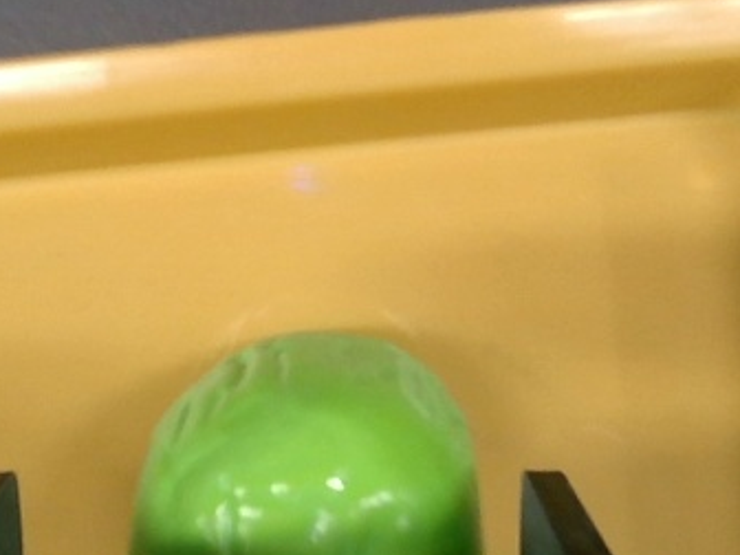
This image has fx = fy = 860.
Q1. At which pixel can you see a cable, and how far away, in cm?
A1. I can't answer that: there isn't a cable in the photo.

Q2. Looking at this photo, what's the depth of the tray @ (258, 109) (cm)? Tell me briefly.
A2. Approximately 17.5 centimetres.

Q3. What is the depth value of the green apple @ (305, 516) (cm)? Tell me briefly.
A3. 13.9 centimetres or so.

